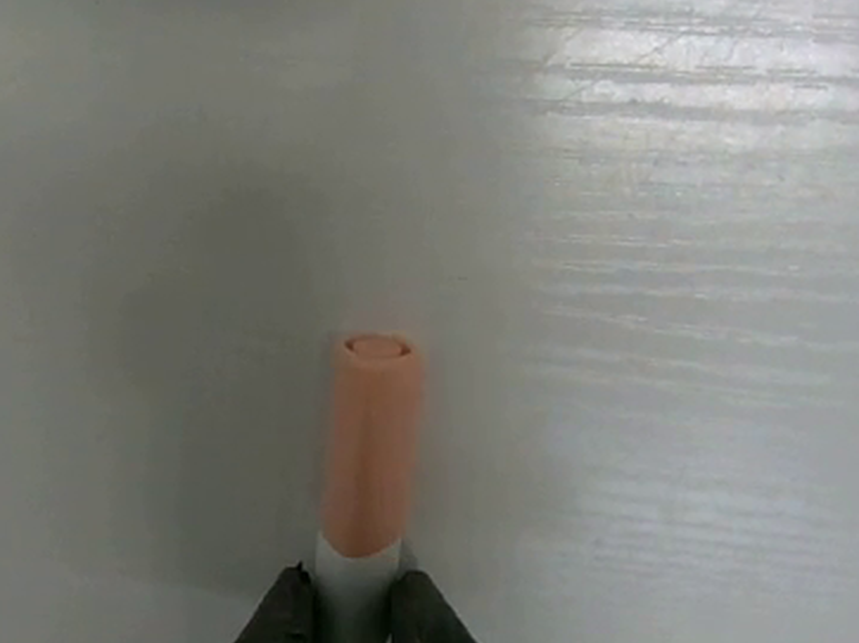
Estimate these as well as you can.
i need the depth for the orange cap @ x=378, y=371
5.0 inches.

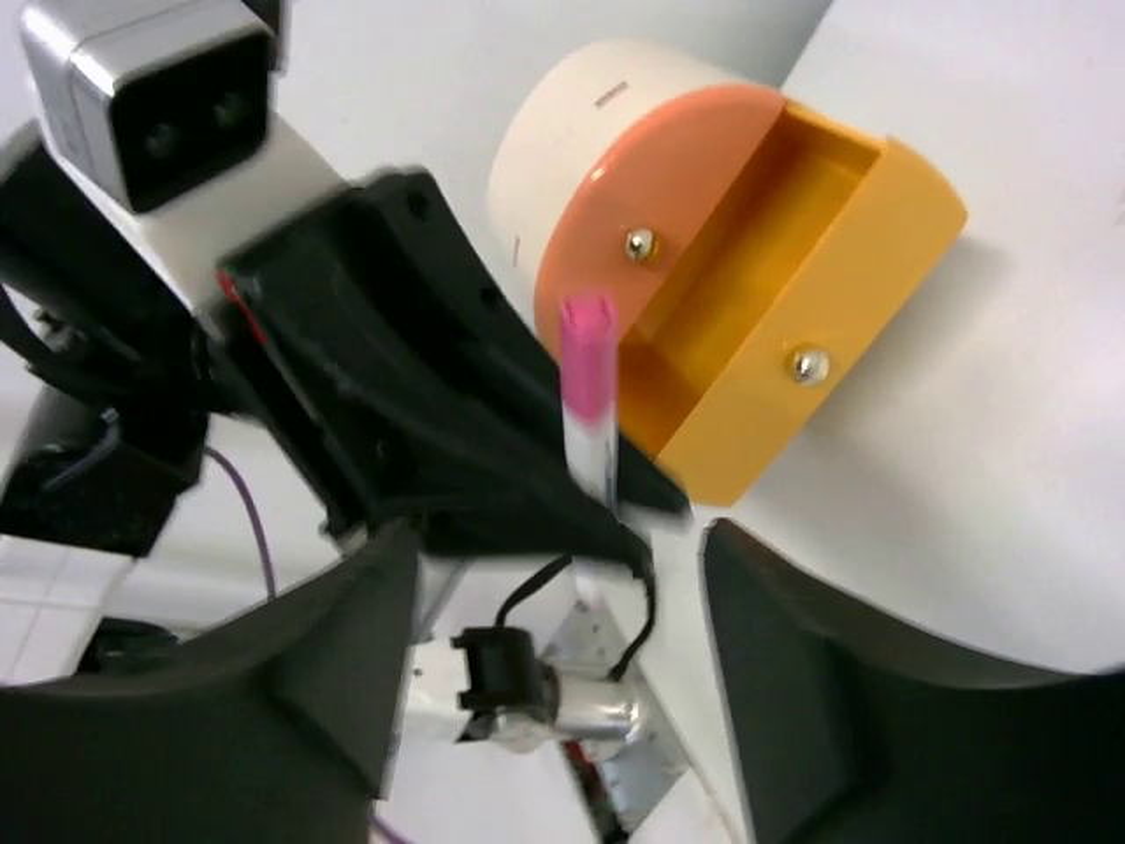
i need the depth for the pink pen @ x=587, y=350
6.0 inches.

